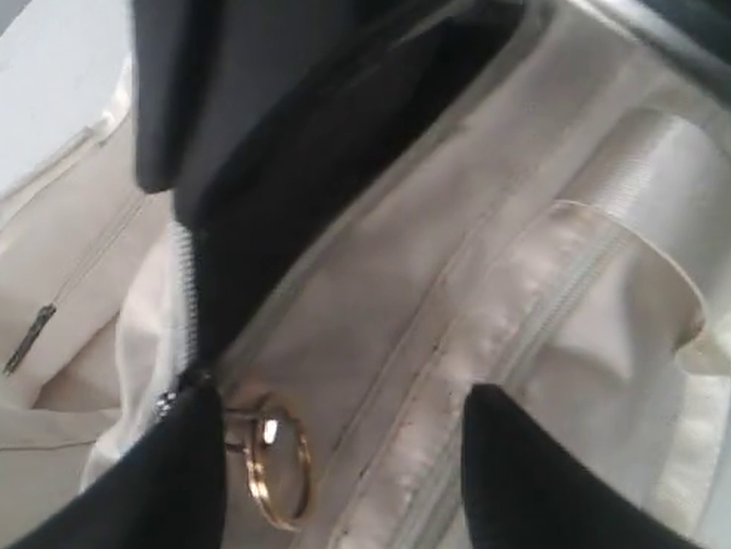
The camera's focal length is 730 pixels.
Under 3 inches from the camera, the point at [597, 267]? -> No.
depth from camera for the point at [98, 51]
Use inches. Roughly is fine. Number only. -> 23
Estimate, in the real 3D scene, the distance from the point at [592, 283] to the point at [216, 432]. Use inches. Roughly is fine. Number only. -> 5
